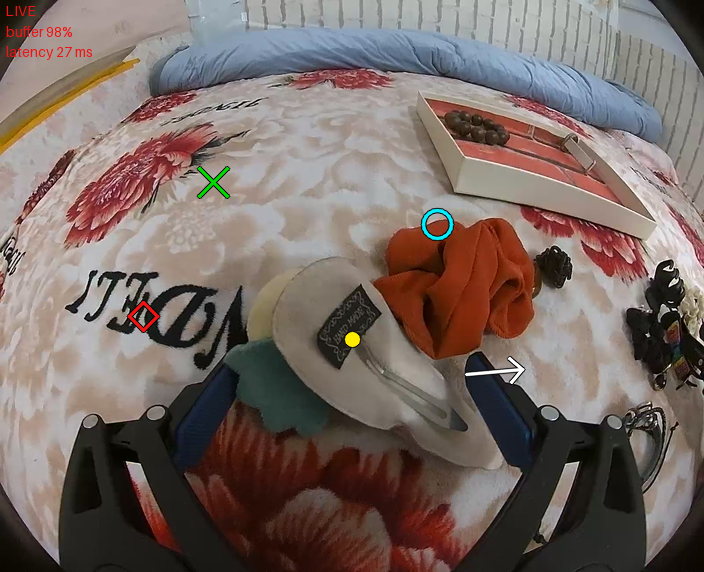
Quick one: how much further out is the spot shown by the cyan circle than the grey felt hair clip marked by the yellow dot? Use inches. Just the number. 1.5
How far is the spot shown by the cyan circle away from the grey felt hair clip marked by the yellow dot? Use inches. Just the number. 3.1
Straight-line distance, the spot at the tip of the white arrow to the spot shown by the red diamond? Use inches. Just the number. 9.0
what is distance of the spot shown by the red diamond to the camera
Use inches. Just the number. 5.3
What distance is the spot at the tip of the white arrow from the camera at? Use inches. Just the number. 4.8
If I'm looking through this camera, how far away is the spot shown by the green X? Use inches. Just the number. 8.8
